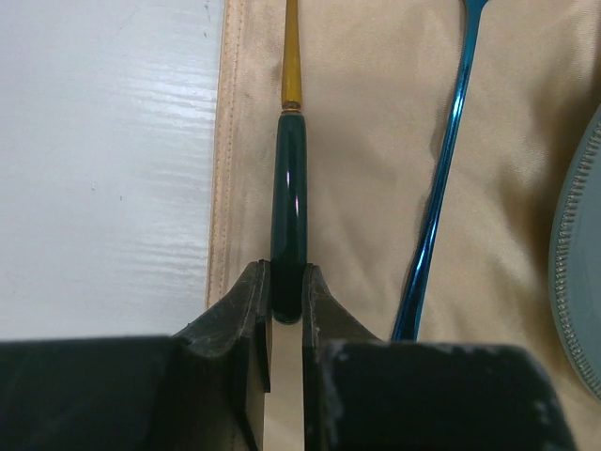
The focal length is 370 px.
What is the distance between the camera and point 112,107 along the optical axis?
0.466 feet

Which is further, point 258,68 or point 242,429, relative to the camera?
point 258,68

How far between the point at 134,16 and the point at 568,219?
18.0 centimetres

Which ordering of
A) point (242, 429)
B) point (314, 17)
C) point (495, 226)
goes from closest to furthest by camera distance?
point (242, 429) → point (314, 17) → point (495, 226)

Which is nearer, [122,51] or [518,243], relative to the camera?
[122,51]

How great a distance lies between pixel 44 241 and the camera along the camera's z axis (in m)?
0.154

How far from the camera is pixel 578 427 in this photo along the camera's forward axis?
185mm

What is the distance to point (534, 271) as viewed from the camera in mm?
164

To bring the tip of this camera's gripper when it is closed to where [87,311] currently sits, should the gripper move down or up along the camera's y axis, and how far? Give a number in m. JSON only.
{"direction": "down", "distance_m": 0.020}

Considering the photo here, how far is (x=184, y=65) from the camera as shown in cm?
13.9

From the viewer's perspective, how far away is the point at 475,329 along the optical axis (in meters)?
0.170

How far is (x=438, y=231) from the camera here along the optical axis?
0.518ft

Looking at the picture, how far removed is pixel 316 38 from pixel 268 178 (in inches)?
2.22

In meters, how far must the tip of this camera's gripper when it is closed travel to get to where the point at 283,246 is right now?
0.017

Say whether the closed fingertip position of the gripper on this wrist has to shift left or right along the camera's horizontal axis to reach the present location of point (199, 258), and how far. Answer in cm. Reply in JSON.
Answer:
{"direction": "left", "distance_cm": 4.0}

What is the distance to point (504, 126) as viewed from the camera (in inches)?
5.81

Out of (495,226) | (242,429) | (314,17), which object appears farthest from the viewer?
(495,226)

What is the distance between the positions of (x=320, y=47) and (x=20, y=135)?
4.84 inches

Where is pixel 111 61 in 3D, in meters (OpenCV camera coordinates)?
(-0.073, -0.064, 0.138)

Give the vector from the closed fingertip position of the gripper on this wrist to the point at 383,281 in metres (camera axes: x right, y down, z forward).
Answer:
(0.039, 0.007, 0.013)

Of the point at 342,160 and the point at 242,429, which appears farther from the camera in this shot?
the point at 342,160

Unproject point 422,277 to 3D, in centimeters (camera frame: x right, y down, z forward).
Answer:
(5.2, 2.1, 16.2)

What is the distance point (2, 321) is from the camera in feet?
0.532

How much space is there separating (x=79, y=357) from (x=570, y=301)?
173 millimetres

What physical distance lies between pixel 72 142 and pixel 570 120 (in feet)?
0.659

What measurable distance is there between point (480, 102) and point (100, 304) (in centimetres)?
18.1

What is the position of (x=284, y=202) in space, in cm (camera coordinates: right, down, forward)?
(-0.8, -1.0, 13.6)
